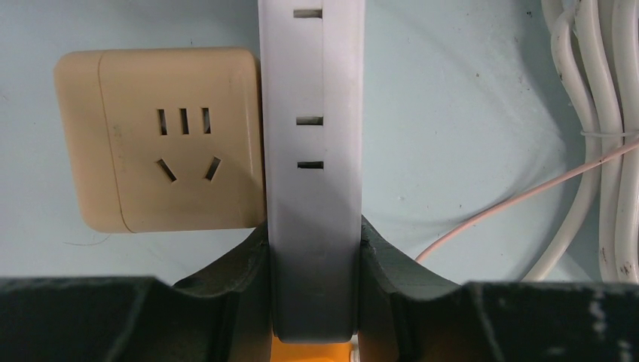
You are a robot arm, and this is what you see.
Would a move to the left bring the gripper in line with the plug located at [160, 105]? Return a boolean. Answer: True
